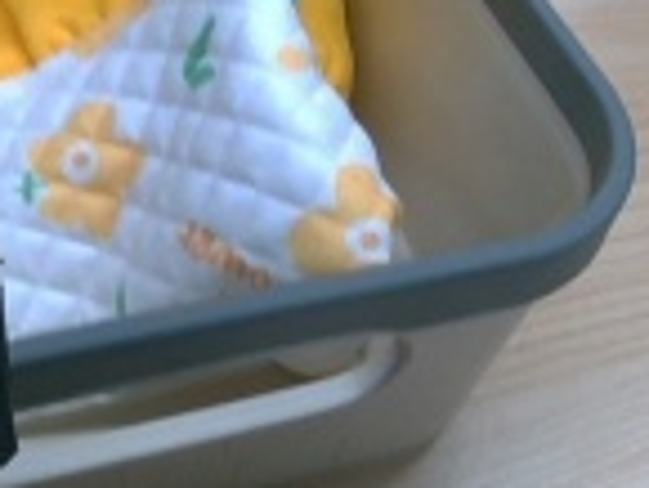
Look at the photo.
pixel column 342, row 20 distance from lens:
27 cm.
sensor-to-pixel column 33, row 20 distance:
23 cm.
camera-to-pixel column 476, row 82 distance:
23 cm.
